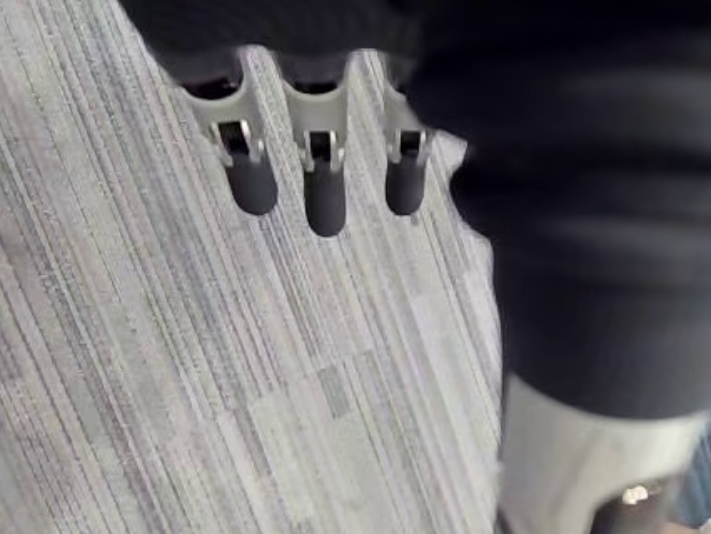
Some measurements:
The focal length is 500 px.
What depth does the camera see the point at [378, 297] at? It's roughly 72.9 cm from the lens.
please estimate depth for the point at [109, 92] Around 58.8 cm.
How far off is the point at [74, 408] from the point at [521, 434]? It comes to 57.6 cm.
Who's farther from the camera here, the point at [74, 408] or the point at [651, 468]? The point at [74, 408], it's more distant.
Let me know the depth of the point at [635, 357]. The depth is 5.8 cm.
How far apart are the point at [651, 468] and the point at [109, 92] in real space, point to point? About 64.8 cm apart.
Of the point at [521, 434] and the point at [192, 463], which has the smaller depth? Closer: the point at [521, 434]
